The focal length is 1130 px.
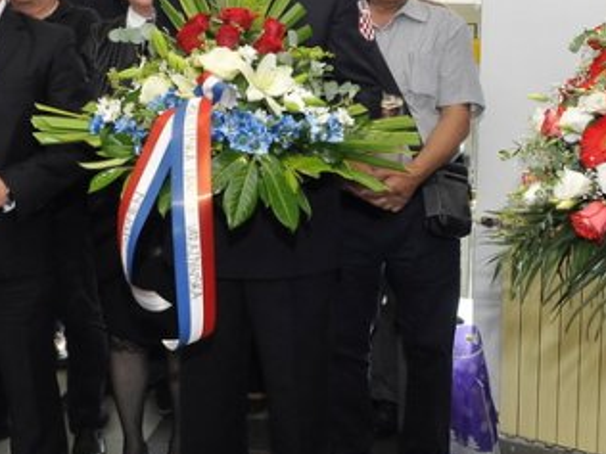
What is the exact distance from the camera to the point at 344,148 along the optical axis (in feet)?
8.24

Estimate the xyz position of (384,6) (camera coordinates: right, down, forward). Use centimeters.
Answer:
(25, -69, 353)

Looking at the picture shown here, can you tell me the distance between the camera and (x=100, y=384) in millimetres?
3946

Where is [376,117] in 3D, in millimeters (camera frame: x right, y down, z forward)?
(192, -287, 2968)

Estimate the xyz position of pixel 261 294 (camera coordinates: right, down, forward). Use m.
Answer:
(-0.10, 0.16, 2.75)

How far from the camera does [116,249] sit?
129 inches

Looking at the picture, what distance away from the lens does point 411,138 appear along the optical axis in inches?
99.9

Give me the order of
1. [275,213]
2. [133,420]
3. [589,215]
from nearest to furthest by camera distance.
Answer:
[589,215] < [275,213] < [133,420]

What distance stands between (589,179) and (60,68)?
1466 millimetres

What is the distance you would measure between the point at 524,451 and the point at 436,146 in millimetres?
1130

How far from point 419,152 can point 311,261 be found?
0.76m

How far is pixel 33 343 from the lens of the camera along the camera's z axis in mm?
2997

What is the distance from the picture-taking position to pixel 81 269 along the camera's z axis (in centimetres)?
388

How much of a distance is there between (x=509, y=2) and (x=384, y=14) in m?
0.40

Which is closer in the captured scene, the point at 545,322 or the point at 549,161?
the point at 549,161

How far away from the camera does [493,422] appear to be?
377 cm

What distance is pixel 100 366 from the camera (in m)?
3.96

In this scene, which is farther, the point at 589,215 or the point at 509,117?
the point at 509,117

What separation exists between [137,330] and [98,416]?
70 cm

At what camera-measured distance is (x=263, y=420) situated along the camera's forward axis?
4.33 meters

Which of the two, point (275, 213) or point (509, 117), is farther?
point (509, 117)

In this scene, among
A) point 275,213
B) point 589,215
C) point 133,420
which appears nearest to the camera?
point 589,215

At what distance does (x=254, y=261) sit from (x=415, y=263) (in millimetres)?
904
